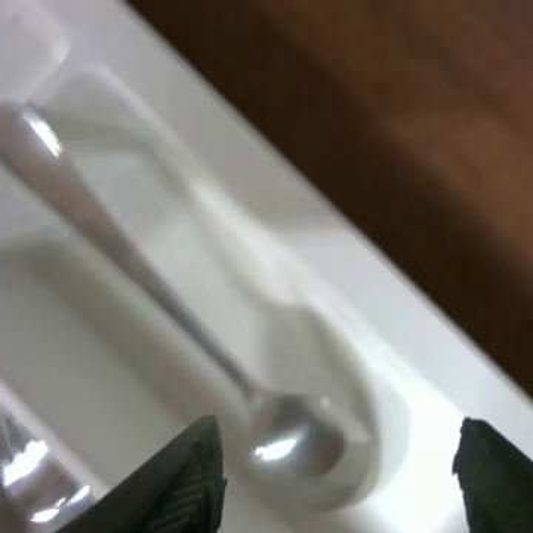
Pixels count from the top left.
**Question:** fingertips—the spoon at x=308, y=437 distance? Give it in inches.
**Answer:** 4.3in

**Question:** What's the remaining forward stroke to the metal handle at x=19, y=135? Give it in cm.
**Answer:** 9.2cm

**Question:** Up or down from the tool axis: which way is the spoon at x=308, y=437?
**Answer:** Down

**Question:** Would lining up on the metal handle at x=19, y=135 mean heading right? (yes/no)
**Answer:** No

